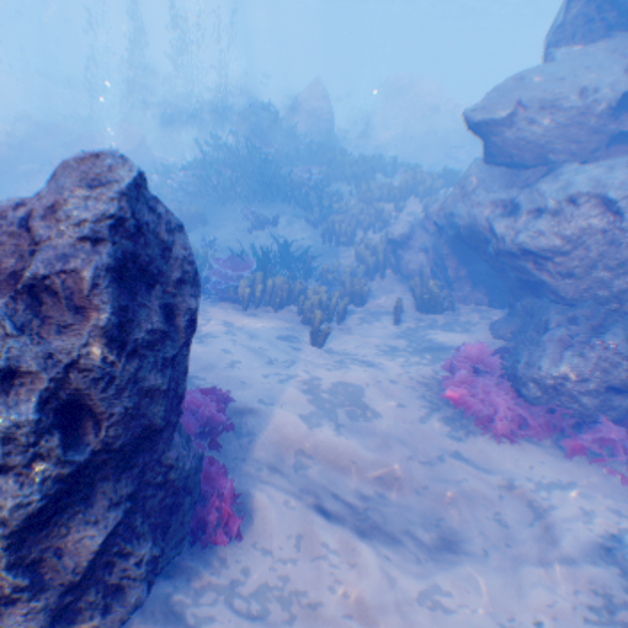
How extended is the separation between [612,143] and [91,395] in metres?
11.0

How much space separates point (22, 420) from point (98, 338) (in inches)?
29.0

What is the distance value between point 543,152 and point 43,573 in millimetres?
10686

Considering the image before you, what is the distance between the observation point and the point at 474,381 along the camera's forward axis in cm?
934

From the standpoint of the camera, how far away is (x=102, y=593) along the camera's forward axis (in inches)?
164

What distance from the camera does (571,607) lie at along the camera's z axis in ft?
21.0

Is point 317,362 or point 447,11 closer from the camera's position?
point 317,362

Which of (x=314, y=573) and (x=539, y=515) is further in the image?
(x=539, y=515)

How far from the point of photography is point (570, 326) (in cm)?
948

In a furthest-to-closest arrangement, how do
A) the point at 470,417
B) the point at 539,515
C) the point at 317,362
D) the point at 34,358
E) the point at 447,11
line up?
the point at 447,11
the point at 317,362
the point at 470,417
the point at 539,515
the point at 34,358

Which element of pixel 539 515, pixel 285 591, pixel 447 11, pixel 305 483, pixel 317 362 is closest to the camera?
pixel 285 591

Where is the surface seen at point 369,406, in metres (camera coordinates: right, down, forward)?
(0.79, 1.44, 8.77)

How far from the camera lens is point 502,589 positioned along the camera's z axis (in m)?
6.46

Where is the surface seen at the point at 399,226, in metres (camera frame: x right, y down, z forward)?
(1.91, -1.99, 13.81)

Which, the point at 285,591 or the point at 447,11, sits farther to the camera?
the point at 447,11

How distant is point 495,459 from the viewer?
835cm

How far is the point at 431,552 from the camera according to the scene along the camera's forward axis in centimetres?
675

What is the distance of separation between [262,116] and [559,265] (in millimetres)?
15609

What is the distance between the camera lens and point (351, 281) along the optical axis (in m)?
14.0

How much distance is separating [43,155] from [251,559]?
73.8 feet

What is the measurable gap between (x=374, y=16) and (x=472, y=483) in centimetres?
7358

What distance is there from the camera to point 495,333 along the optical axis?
11.4 metres

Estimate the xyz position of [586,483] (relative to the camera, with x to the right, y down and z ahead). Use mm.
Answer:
(3678, 2356, 8239)
